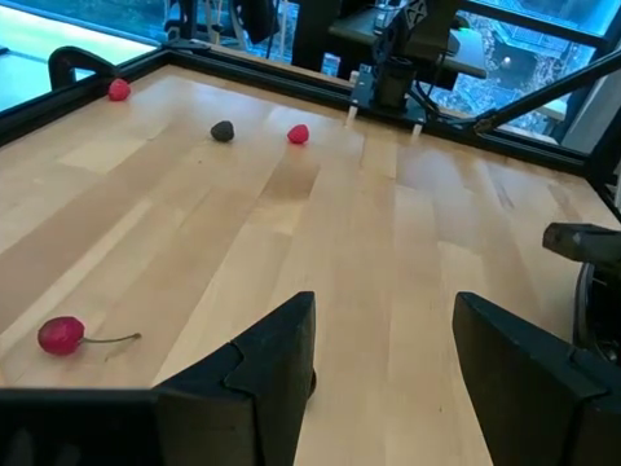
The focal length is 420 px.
> Which object, the spot at pixel [14, 55] or the spot at pixel [97, 20], has more distance to the camera?
spot at pixel [97, 20]
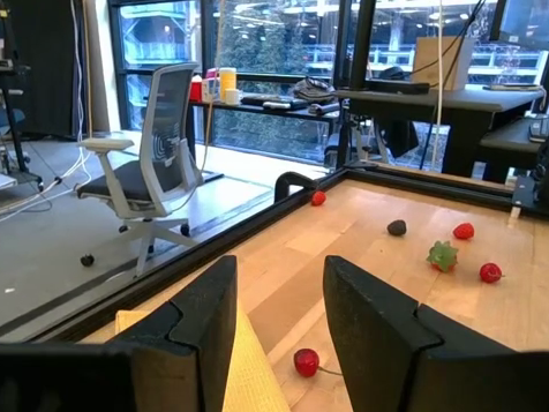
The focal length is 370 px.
> Which object, the spot at pixel [15, 212] or the spot at pixel [532, 15], has more distance to the camera?
spot at pixel [15, 212]
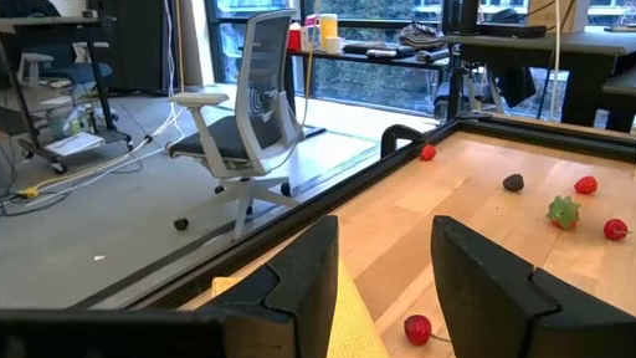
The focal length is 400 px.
> Which object, the spot at pixel [421, 85] or the spot at pixel [322, 303], has more distance to the camera?
spot at pixel [421, 85]
